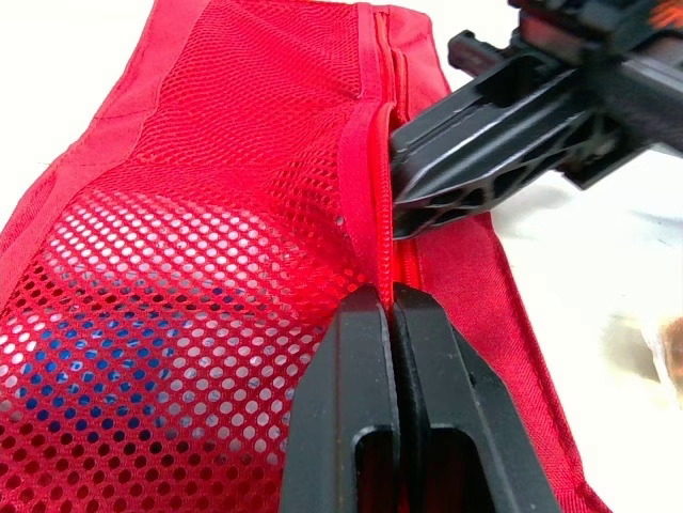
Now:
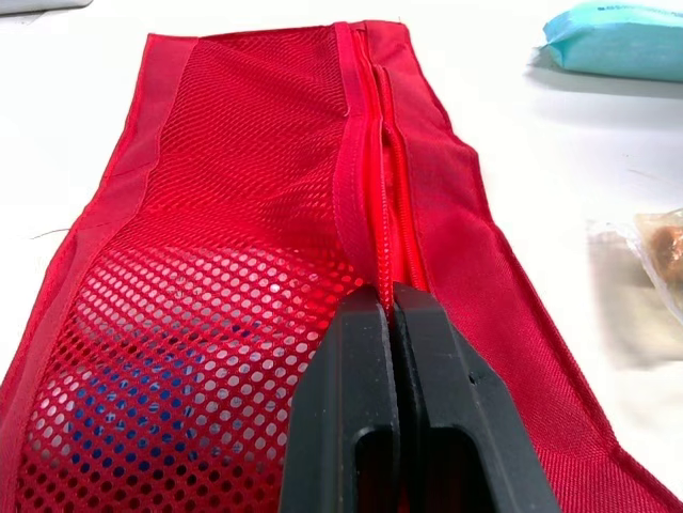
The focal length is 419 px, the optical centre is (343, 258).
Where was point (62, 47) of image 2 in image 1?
out of view
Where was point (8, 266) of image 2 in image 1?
out of view
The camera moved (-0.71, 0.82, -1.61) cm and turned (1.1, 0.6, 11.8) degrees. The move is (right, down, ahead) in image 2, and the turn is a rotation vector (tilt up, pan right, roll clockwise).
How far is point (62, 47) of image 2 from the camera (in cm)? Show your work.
Same point in image 1: out of view, so can't triangulate
Depth ≈ 30.3 cm
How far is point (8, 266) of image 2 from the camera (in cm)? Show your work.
Same point in image 1: out of view, so can't triangulate
Depth ≈ 16.0 cm
